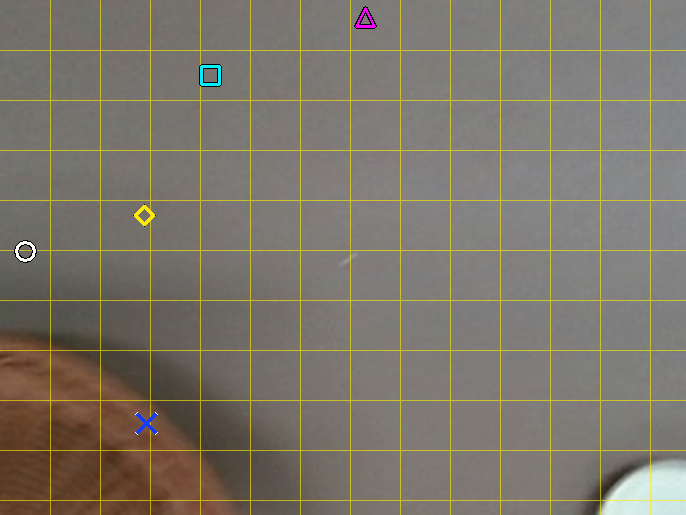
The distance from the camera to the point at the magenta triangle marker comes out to 453 millimetres.
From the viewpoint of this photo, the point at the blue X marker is 406 millimetres away.
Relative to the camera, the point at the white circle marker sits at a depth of 460 millimetres.
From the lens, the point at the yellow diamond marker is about 459 millimetres away.
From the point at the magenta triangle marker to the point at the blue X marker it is 217 millimetres.
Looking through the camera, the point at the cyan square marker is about 455 millimetres away.
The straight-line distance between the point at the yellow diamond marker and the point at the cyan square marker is 76 millimetres.
